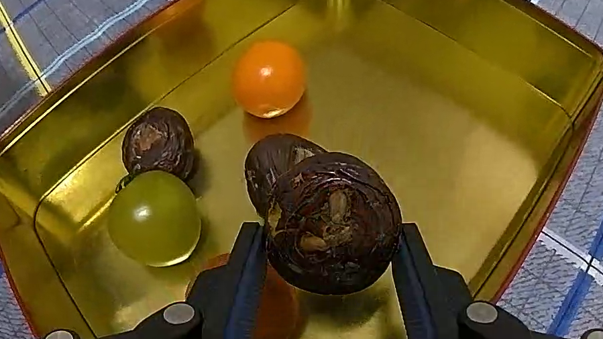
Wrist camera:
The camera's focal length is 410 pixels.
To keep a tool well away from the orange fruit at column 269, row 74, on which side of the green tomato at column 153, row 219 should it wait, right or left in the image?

left

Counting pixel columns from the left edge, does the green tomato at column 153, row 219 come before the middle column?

yes

